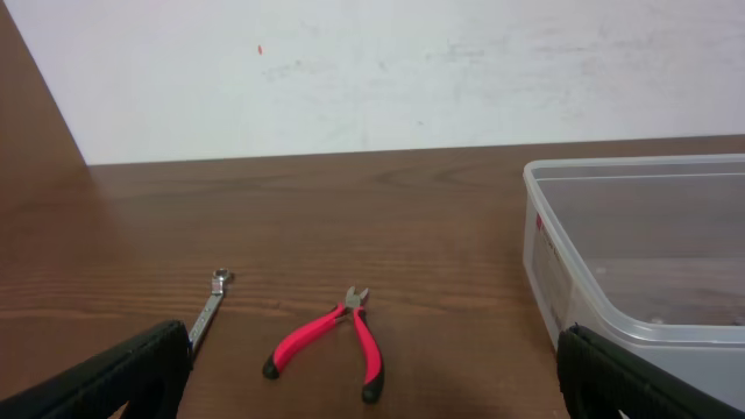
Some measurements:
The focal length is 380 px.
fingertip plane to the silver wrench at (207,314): 180 mm
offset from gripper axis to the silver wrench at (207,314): Left by 145 mm, down by 152 mm
